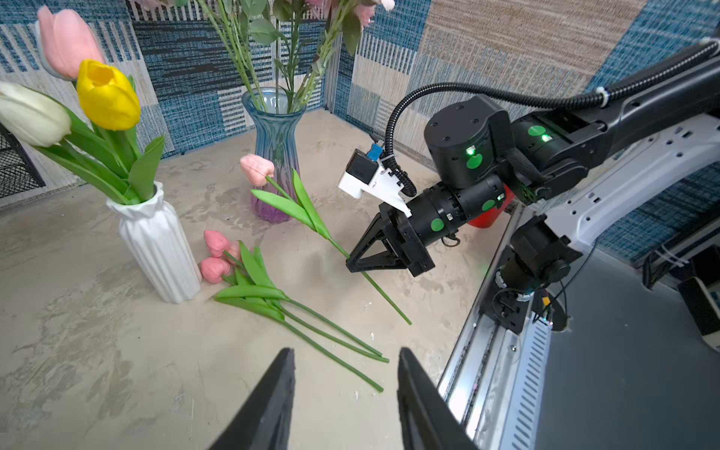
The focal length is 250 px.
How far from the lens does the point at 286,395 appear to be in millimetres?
75

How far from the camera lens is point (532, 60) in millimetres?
573

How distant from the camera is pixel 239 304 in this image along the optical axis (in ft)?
1.256

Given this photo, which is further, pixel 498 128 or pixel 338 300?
pixel 338 300

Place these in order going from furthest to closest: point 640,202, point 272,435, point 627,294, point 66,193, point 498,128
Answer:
point 627,294, point 66,193, point 640,202, point 498,128, point 272,435

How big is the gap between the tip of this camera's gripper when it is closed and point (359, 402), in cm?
29.8

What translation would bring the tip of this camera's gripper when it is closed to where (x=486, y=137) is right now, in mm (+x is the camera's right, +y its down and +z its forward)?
(133, -124, 147)

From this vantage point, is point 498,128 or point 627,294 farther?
point 627,294

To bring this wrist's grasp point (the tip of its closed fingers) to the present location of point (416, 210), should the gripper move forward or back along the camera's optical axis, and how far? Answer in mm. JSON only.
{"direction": "forward", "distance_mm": 211}

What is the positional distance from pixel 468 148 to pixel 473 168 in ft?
0.090

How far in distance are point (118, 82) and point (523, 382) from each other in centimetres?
57.3

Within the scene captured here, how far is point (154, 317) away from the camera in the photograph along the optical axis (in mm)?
362

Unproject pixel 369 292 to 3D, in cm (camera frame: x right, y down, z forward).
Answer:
(3.6, 12.4, 44.7)

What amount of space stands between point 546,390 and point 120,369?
59.7 cm

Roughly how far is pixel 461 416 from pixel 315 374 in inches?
8.17

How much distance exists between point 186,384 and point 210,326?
0.230 feet

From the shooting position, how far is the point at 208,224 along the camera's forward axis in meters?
0.490

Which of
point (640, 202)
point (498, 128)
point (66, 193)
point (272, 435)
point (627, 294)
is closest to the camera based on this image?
point (272, 435)

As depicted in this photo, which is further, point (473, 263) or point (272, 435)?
point (473, 263)

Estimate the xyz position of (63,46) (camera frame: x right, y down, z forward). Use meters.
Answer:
(-0.190, -0.107, 0.167)

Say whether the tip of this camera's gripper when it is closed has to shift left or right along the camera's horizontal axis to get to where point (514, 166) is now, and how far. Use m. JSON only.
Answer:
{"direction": "right", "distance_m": 0.176}

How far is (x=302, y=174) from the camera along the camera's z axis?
65.5 centimetres

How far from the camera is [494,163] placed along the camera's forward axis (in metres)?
0.266

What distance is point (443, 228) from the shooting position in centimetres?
30.1

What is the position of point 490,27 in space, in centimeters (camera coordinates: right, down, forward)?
(33.8, -42.3, 59.5)

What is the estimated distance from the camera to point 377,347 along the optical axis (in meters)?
0.386

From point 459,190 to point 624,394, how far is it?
43.8 cm
